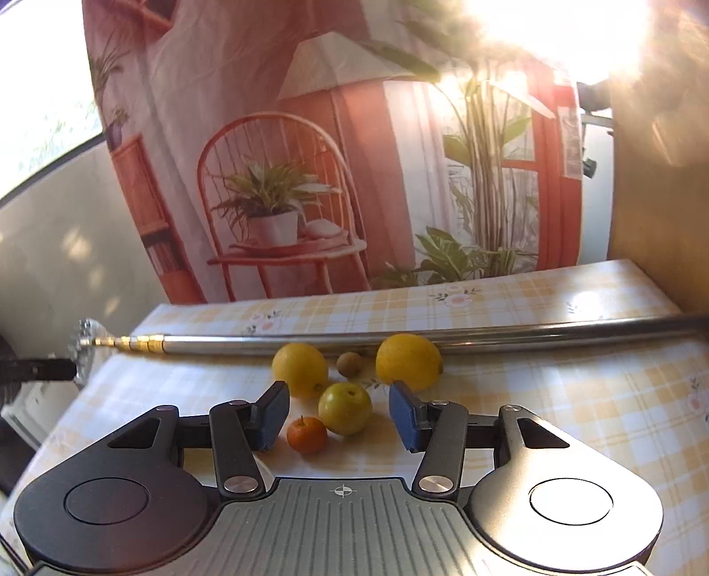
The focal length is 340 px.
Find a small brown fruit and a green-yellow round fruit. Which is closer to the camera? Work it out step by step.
Small brown fruit: at (349, 364), depth ≈ 34.7 cm
Green-yellow round fruit: at (345, 407), depth ≈ 27.2 cm
Compare the depths: 27.2 < 34.7
Closer to the camera: green-yellow round fruit
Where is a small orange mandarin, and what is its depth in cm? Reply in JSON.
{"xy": [307, 435], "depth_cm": 27.1}
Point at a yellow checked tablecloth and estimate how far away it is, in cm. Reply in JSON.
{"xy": [576, 399], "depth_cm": 24.4}
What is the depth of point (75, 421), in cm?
37.5
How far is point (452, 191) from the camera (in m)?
0.63
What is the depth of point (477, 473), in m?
0.22
